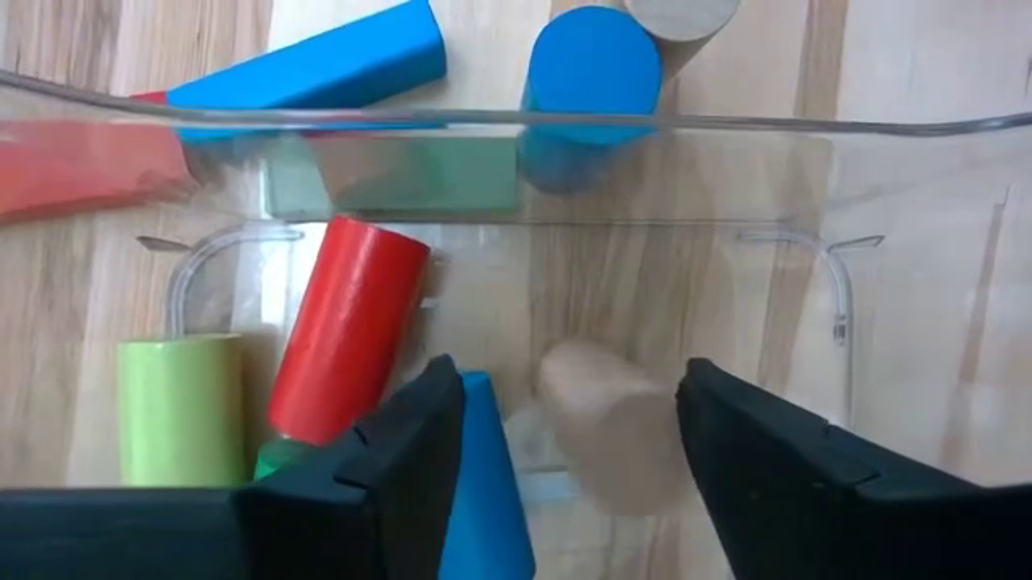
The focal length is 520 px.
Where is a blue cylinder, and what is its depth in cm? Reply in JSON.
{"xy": [597, 65], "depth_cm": 11.3}
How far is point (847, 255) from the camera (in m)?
0.186
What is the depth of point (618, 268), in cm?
17.7
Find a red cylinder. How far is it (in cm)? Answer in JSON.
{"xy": [371, 263], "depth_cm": 13.6}
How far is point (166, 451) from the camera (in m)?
0.131
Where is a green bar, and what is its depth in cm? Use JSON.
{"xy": [181, 397], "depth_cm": 13.1}
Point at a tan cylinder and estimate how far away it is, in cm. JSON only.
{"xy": [615, 448], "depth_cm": 11.4}
